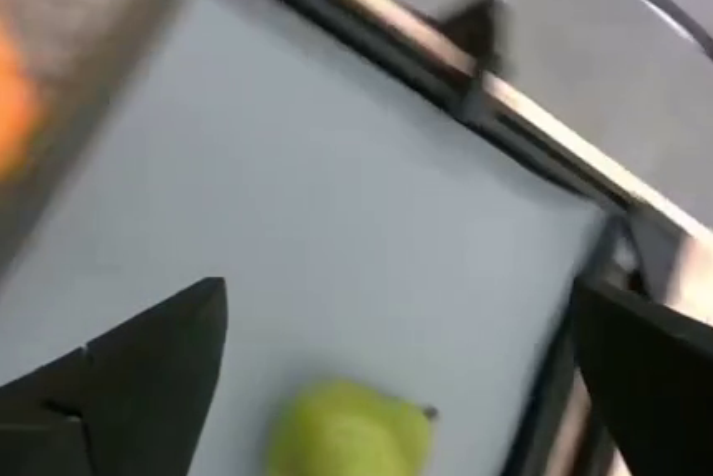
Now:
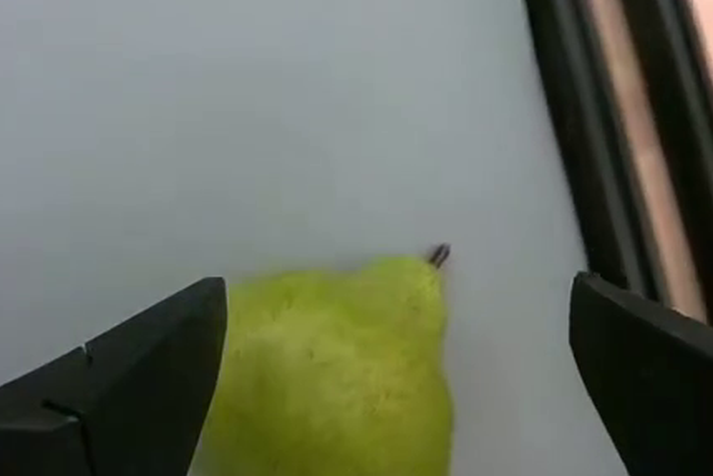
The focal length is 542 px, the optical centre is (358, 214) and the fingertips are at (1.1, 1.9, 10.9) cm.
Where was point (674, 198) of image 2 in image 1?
[569, 467]
